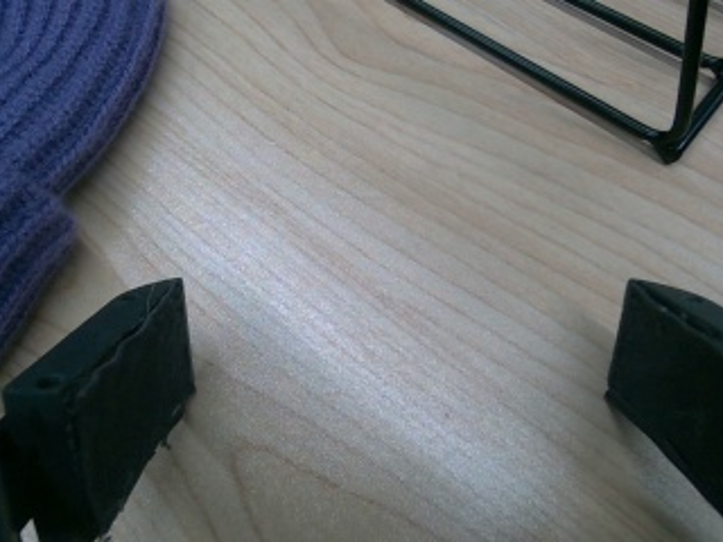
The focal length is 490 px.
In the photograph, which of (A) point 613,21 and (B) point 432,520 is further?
(A) point 613,21

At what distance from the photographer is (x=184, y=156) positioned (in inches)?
4.83

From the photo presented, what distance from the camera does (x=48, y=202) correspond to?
3.78 inches

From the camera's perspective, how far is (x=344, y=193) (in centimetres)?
11.8

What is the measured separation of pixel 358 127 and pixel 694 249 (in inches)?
3.31

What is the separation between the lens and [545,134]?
125mm

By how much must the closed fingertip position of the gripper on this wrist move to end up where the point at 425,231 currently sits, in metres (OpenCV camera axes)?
(0.007, -0.018, 0.001)

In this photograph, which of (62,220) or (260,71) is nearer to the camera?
(62,220)

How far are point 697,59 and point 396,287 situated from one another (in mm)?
80

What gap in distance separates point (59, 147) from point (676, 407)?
127mm

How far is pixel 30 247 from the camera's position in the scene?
0.095m

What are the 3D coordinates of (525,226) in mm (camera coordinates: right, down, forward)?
(38, -10, 113)

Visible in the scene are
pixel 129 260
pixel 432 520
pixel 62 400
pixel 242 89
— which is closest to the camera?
pixel 62 400

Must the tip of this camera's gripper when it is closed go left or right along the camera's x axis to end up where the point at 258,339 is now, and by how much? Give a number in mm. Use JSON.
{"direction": "left", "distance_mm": 29}

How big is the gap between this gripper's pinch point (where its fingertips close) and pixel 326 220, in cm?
2.6

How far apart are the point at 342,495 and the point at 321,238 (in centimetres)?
5.4

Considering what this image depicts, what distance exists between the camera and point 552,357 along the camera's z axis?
0.100m

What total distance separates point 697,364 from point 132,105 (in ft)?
0.435

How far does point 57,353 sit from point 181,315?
0.023 m

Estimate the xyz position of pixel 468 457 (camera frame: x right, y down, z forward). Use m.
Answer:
(0.020, 0.035, 0.092)

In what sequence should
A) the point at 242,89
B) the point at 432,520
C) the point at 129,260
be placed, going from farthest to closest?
the point at 242,89, the point at 129,260, the point at 432,520

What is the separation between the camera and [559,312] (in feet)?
0.342

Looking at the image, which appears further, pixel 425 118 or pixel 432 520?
pixel 425 118

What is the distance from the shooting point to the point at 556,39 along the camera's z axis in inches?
5.50

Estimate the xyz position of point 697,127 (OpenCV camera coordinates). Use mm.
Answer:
(84, -36, 123)

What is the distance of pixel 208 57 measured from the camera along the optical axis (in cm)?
13.8

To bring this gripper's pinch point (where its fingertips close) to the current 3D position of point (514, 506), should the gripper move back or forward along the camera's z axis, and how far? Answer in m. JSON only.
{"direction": "back", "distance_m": 0.024}
